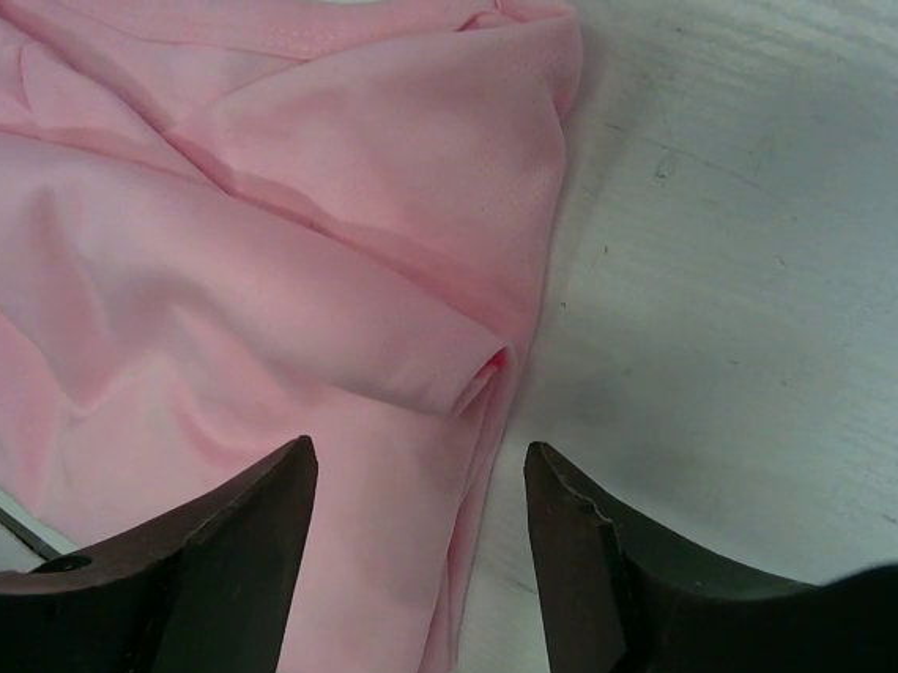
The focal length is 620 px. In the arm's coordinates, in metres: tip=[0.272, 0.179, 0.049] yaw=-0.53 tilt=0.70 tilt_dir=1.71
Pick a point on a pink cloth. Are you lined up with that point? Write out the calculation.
Pink cloth: pixel (243, 224)
Where the gripper would land, going straight down: (462, 421)
Gap right in the image ≈ -0.057 m
Gap up in the image ≈ 0.051 m
Image right, in the arm's axes = (cos(yaw), sin(yaw)) = (cos(-0.53), sin(-0.53)) = (0.863, -0.506)
Image up, in the arm's axes = (-sin(yaw), cos(yaw)) = (0.506, 0.863)
Move = gap right · image right + gap up · image up = -0.057 · (0.863, -0.506) + 0.051 · (0.506, 0.863) = (-0.023, 0.073) m
New position = tip + move = (0.272, 0.179) + (-0.023, 0.073) = (0.249, 0.252) m
Length of the move = √((-0.023)² + 0.073²) = 0.077 m
Lined up (within 0.02 m)? 0.077 ≥ 0.02, so no
